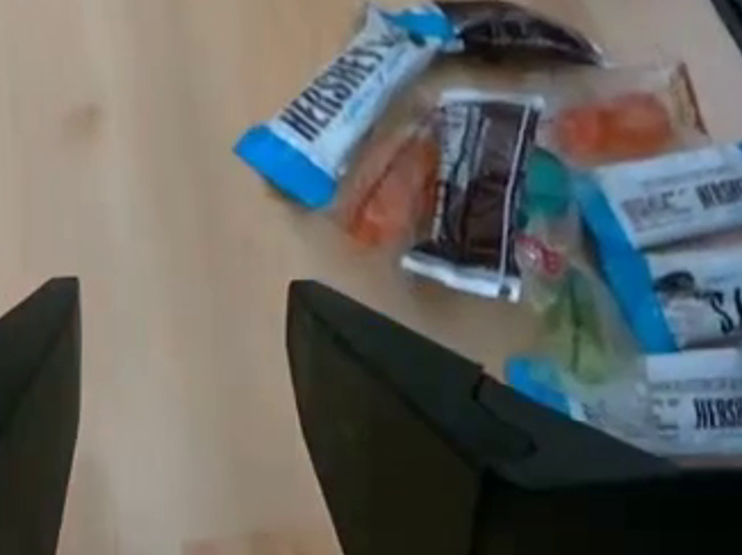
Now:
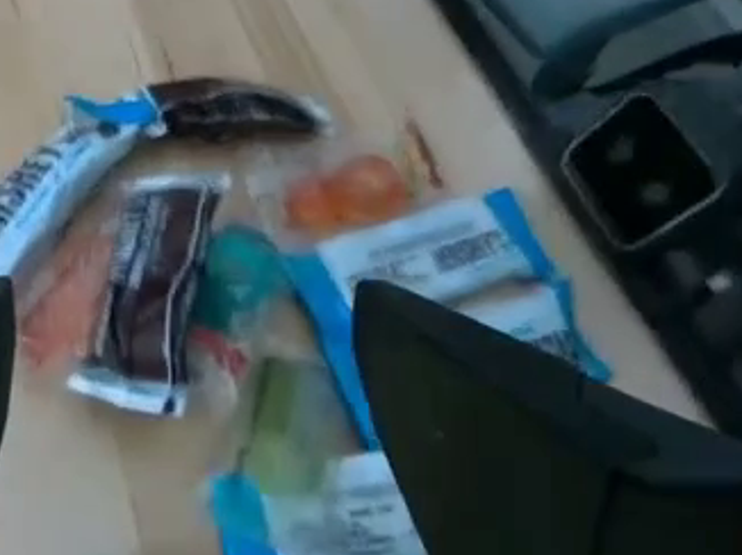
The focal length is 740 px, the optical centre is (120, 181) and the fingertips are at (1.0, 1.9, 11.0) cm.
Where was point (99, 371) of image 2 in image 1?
[427, 257]
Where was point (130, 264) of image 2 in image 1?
[457, 166]
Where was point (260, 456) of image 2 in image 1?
[564, 345]
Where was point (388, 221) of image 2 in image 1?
[656, 156]
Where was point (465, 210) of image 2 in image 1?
[725, 154]
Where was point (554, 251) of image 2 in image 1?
out of view
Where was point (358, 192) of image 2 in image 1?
[631, 125]
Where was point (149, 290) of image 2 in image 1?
[473, 189]
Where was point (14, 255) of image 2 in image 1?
[342, 146]
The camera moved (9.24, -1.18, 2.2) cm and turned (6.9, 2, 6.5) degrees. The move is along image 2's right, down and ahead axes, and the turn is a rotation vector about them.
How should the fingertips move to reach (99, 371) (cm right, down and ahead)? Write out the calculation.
Match in image 1: (427, 257)
Lens distortion: small
Corrected for the turn = (427, 257) rotated by (-6.9, -2, -6.5) degrees = (414, 312)
Disparity in x = 414 − 99 = 315 px
Pixels from centre = 414 − 120 = 294 px
Depth = (focal length × move right − pixels from centre × move ahead) / disparity = (740 × 9.24 − 294 × 2.2) / 315 = (6837.6 − 646.8) / 315 = 6190.8 / 315 = 19.7 cm
Right of the camera = (x − centre x) × depth / focal length = (99 − 120) × 19.7 / 740 = -0.6 cm
Down from the camera = (y − centre y) × depth / focal length = (371 − 181) × 19.7 / 740 = 5.1 cm
From the fingertips = (right, down, depth) − fingertips = (-0.6, 5.1, 19.7) − (1.0, 1.9, 11.0) = (-1.6, 3.2, 8.7) cm
Between the fingers? no
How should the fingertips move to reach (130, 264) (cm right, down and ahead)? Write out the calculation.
Match in image 1: (457, 166)
Lens distortion: small
Corrected for the turn = (457, 166) rotated by (-6.9, -2, -6.5) degrees = (428, 219)
Disparity in x = 428 − 130 = 298 px
Pixels from centre = 428 − 120 = 308 px
Depth = (focal length × move right − pixels from centre × move ahead) / disparity = (740 × 9.24 − 308 × 2.2) / 298 = (6837.6 − 677.6) / 298 = 6160 / 298 = 20.7 cm
Right of the camera = (x − centre x) × depth / focal length = (130 − 120) × 20.7 / 740 = 0.3 cm
Down from the camera = (y − centre y) × depth / focal length = (264 − 181) × 20.7 / 740 = 2.3 cm
From the fingertips = (right, down, depth) − fingertips = (0.3, 2.3, 20.7) − (1.0, 1.9, 11.0) = (-0.7, 0.4, 9.7) cm
Between the fingers? no
